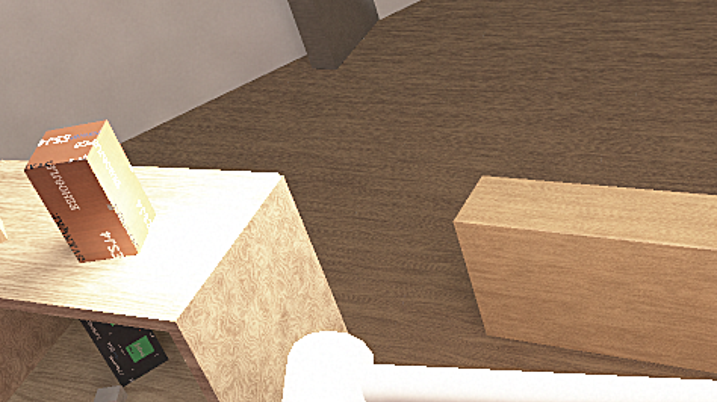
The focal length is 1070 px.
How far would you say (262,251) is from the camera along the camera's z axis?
115.7 cm

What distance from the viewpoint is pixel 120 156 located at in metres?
1.138

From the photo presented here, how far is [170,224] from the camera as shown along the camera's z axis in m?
1.173

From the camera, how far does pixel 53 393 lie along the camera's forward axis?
1400 millimetres

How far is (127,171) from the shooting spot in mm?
1149
